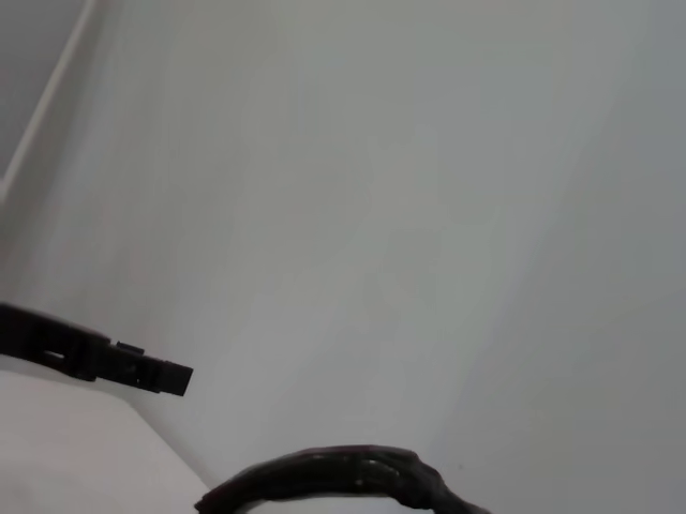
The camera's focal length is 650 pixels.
1. From this vantage point, how far off is the spot at x=13, y=395? Reply in plain English.
Looks like 65.8 centimeters.
2. How far away from the viewer does the spot at x=146, y=332 sit? Reply in plain English.
That's 75.9 centimeters.
3. I'd like to know which is nearer the camera: the spot at x=47, y=218 or the spot at x=601, y=263. Reply in plain English.
The spot at x=601, y=263 is closer to the camera.
4. Estimate how far from the lens the spot at x=322, y=152 is. Reply in plain English.
About 63.8 centimeters.
5. Need depth of the spot at x=118, y=486 from the camera. Reply in plain English.
Maybe 55.8 centimeters.
6. In the actual world, the spot at x=601, y=263 is how far from the spot at x=47, y=218? Reply in plain English.
Best guess: 86.7 centimeters.
7. At what distance from the camera does the spot at x=487, y=79 appear? Reply in plain English.
Estimated at 52.9 centimeters.
